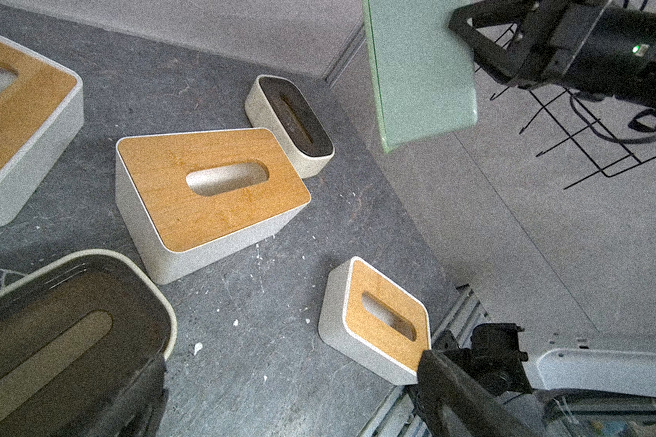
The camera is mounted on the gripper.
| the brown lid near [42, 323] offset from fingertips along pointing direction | 7.9 centimetres |
